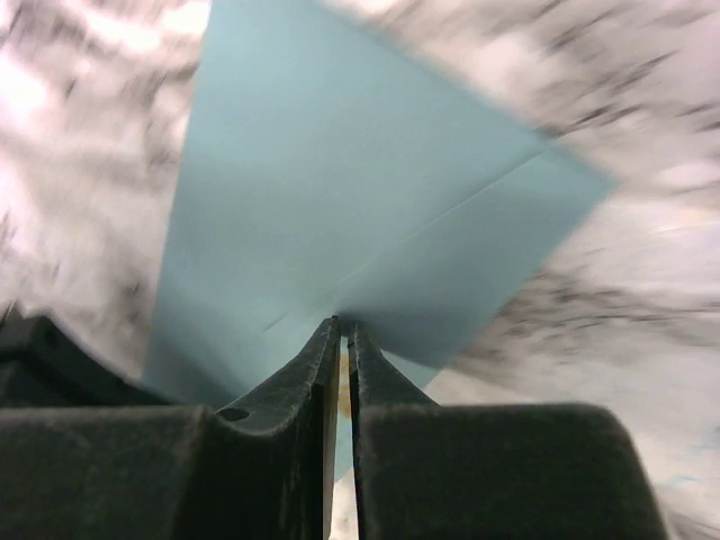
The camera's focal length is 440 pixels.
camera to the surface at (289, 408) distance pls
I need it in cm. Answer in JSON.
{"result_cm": 7.7}

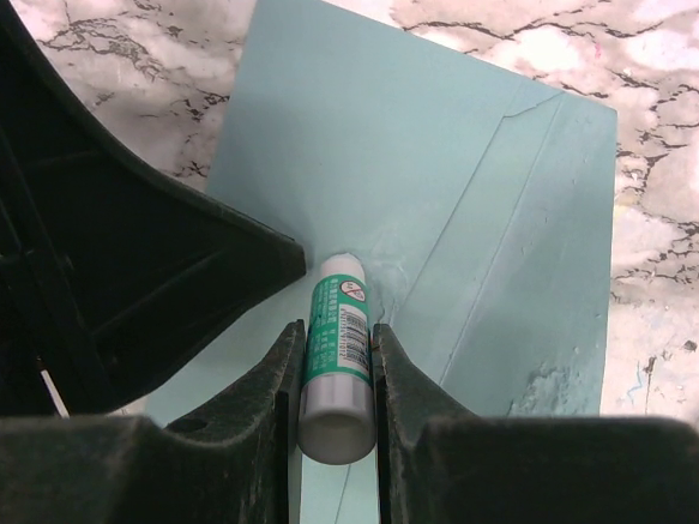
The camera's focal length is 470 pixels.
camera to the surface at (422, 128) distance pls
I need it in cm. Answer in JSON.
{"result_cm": 16.7}

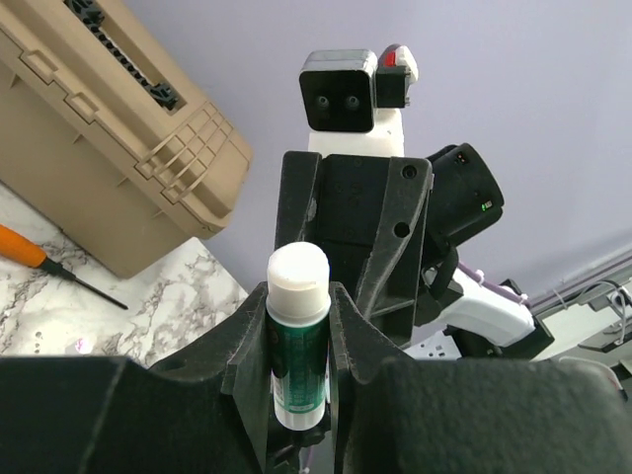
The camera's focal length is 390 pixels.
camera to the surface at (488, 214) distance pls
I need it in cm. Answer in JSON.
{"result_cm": 28.9}

